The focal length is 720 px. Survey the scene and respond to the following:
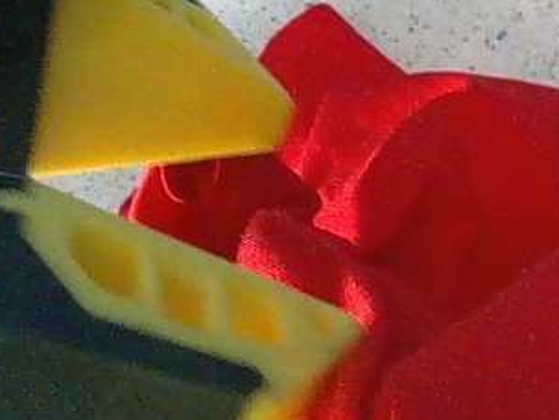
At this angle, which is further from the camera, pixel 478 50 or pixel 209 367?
pixel 478 50

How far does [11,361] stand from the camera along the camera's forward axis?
0.078 m

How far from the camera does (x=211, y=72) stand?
0.173 m

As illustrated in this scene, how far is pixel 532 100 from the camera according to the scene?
0.814 ft

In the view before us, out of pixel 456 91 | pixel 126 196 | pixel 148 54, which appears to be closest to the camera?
pixel 148 54

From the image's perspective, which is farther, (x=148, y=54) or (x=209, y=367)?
(x=148, y=54)

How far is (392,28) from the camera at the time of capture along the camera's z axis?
0.327m

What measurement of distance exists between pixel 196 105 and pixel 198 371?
10.1 cm

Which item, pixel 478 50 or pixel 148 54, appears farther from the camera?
pixel 478 50

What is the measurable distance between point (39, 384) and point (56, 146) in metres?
0.109

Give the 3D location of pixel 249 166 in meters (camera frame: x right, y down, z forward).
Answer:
(-0.010, -0.016, 0.274)

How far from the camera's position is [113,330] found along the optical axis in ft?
0.277

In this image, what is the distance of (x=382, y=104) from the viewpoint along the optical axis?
0.880 ft

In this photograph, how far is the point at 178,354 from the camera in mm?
88

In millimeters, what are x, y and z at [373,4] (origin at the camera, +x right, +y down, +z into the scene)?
(44, -96, 335)

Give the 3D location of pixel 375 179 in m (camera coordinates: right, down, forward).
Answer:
(0.032, -0.010, 0.240)

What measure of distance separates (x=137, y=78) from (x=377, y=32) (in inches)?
7.20

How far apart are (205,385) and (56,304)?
0.062ft

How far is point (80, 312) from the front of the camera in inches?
3.28

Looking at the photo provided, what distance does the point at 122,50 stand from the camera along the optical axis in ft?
0.550

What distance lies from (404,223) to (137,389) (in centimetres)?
16.4

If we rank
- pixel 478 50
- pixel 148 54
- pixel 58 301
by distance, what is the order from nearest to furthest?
pixel 58 301 → pixel 148 54 → pixel 478 50

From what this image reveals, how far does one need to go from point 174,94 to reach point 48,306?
0.102m
